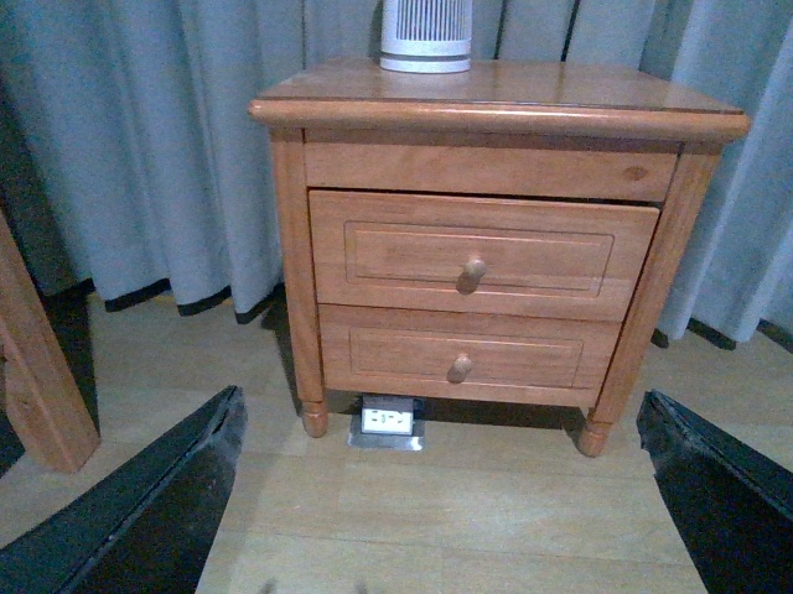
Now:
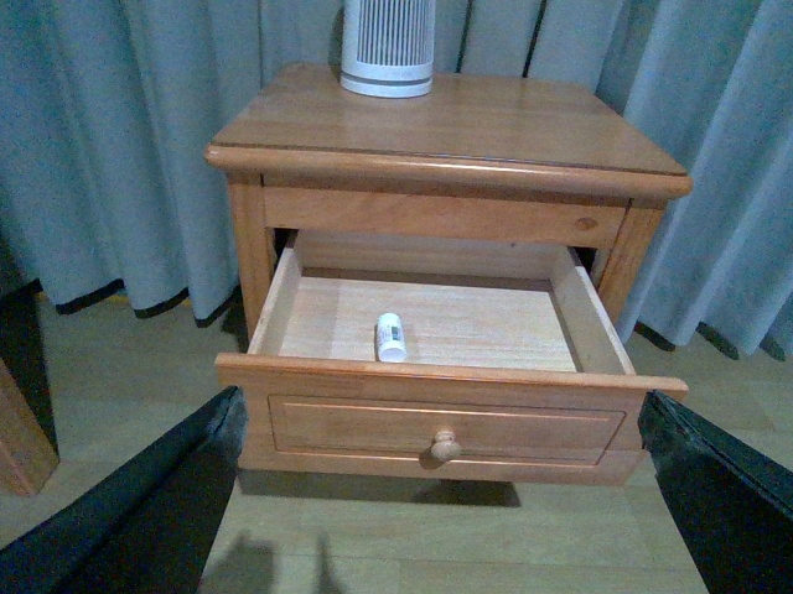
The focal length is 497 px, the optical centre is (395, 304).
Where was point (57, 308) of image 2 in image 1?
[106, 305]
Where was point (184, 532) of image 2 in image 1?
on the gripper
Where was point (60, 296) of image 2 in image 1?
[109, 291]
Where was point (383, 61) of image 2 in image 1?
[422, 37]
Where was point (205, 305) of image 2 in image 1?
[245, 298]
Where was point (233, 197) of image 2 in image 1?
[275, 155]
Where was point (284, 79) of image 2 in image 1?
[326, 63]
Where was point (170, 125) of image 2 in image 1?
[217, 116]
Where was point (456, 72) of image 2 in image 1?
[494, 58]
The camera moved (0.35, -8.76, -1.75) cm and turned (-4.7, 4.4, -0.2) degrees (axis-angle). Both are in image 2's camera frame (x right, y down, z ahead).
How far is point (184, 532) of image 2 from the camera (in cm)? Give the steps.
Match in image 1: it moves with the camera, so can't triangulate
Depth by eye ≈ 7.8 cm
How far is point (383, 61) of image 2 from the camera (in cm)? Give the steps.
Match in image 1: (422, 37)
Lens distortion: small
Without the rotation = (422, 37) rotated by (4.7, -4.4, 0.2) degrees = (385, -18)
Shift in y = -18 - 61 = -79 px
Pixels from centre = -18 - 304 = -322 px
Depth = (focal length * move down - pixels from centre * move ahead) / shift = (497 * (-8.76) - (-322) * (-1.75)) / (-79) = (-4353.72 - 563.5) / (-79) = -4917.22 / (-79) = 62.2 cm
